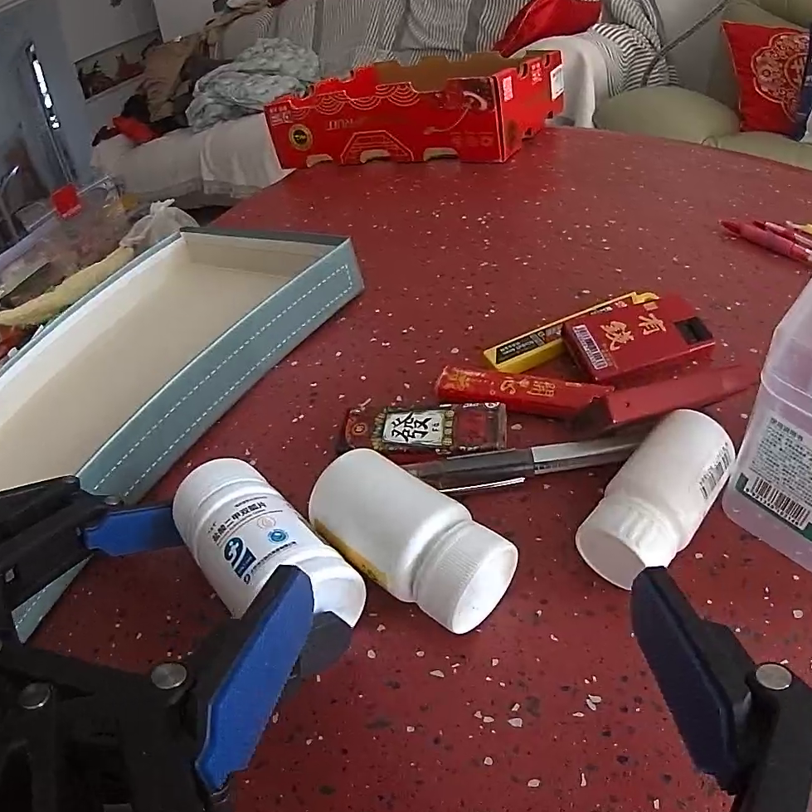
[request] Looking at the picture, would you say the slim yellow box at (522,353) is left or right of the red carton at (661,334)?
[reply] left
[request] which direction does the white bottle at (398,529) need to be dragged to reach the slim yellow box at (522,353), right or left?
[reply] right
[request] Depth check: is the red carton at (661,334) closer to or farther from the camera than the white bottle at (398,529) is? Answer closer or farther.
[reply] farther
[request] Quick check: is the white bottle at (398,529) narrow enough for fingers that open to 6 cm? (yes/no)
[reply] yes
[request] If a person carried the slim yellow box at (522,353) to the white bottle at (398,529), would they be moving it farther from the camera or closer to the camera?
[reply] closer
